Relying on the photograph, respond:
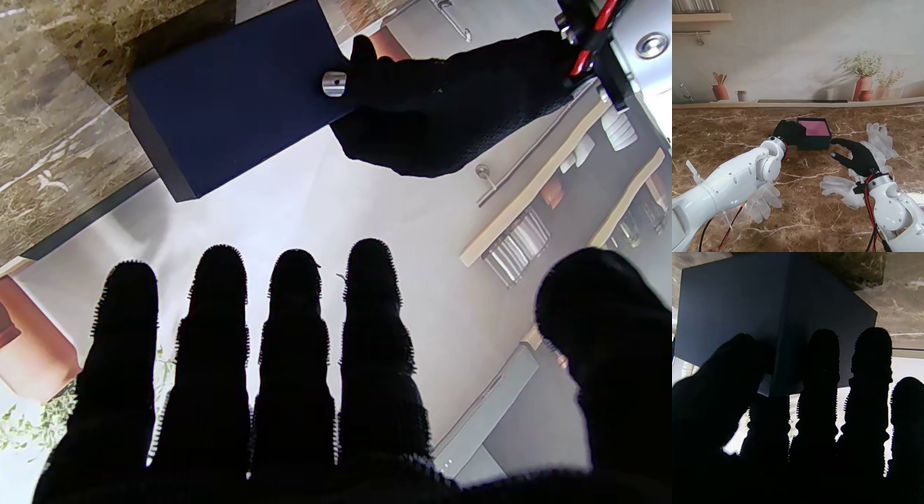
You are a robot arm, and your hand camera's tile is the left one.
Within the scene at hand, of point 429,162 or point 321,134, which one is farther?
point 321,134

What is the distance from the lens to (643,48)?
0.639 ft

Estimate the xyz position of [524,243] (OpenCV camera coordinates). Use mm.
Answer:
(371, -16, 811)

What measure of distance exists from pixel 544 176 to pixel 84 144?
847 mm

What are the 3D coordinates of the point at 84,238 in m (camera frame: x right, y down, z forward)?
(-0.339, -0.018, 0.478)

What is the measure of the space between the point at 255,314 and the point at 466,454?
459mm

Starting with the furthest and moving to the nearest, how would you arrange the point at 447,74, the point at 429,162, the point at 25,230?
the point at 25,230 → the point at 429,162 → the point at 447,74

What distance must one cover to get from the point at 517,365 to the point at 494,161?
40.3 cm

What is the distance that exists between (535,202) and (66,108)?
0.836 meters

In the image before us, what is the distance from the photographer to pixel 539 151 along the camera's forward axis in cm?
84.6

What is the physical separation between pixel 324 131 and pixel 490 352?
0.516m

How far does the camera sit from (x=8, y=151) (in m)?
0.206

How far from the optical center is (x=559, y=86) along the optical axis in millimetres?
218

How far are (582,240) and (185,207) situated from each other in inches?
32.47

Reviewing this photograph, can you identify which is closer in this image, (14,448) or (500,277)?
(14,448)

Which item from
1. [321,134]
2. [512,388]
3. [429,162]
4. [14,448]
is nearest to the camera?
[429,162]

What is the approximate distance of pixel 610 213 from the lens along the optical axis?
936 millimetres

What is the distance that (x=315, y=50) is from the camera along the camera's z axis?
0.233m

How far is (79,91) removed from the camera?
0.680 feet

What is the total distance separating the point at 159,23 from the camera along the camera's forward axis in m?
0.209

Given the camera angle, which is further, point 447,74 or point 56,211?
point 56,211

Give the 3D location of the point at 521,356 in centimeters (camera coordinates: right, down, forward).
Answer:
(35.9, 20.5, 79.5)

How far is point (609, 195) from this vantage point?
3.084 ft
